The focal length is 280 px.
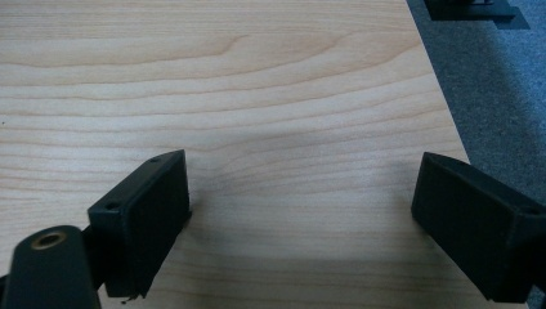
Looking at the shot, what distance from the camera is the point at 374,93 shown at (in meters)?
0.125

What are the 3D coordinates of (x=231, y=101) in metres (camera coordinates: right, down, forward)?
(-0.018, -0.023, 0.123)

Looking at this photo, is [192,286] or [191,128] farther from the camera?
[191,128]

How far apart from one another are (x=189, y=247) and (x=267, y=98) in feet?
0.224

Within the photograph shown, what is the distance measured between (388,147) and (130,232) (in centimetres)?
9.5

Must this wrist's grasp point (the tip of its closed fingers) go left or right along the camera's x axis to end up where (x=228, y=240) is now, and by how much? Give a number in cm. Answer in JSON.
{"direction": "left", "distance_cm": 2.4}

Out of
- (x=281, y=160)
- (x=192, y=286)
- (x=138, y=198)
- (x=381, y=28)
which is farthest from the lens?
(x=381, y=28)

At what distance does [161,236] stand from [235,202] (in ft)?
0.110

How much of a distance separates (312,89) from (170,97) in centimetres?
6.3

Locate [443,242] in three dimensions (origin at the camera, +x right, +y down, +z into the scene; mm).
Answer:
(49, 26, 80)

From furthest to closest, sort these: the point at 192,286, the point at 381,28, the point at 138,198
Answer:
the point at 381,28, the point at 192,286, the point at 138,198

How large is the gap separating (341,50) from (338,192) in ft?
0.241

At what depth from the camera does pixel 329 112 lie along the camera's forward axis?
120 mm

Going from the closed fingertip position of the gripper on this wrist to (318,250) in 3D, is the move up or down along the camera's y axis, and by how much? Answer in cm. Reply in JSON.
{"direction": "down", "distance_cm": 2.6}

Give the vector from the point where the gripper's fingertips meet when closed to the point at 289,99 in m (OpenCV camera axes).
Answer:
(-0.002, -0.030, 0.011)

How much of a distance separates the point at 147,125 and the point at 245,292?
0.077 meters

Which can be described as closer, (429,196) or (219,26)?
(429,196)

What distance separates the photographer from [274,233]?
9.7 centimetres

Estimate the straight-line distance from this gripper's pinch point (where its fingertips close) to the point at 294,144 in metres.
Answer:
0.010

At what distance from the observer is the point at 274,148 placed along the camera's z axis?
0.368 feet

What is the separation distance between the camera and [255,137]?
115 mm

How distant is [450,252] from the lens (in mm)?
77

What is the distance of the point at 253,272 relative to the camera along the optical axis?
0.091 meters

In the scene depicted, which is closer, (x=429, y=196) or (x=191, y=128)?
(x=429, y=196)

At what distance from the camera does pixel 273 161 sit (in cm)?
10.9

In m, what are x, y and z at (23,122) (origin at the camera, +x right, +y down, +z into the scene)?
(-0.107, -0.013, 0.119)

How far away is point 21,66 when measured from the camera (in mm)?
135
